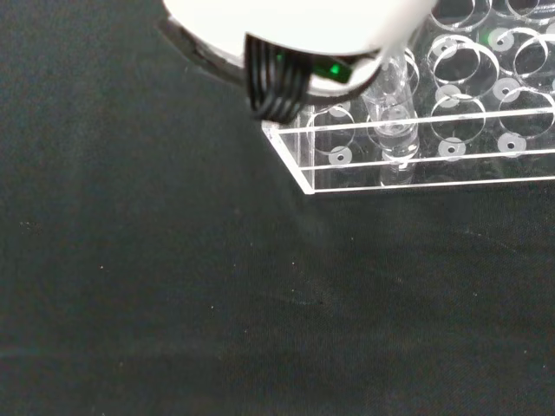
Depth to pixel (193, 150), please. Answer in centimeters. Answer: 26.7 centimeters
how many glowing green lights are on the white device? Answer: there's one small green light on it.
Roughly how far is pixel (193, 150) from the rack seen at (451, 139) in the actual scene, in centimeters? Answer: 12.3 centimeters
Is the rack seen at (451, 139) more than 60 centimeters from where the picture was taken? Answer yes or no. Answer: No
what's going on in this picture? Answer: a white device with black cables hangs over a dark surface, next to a clear plastic rack with round holes and a clear tube in it.
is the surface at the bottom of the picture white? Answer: no, it's black
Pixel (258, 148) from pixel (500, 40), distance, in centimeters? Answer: 12.1 centimeters
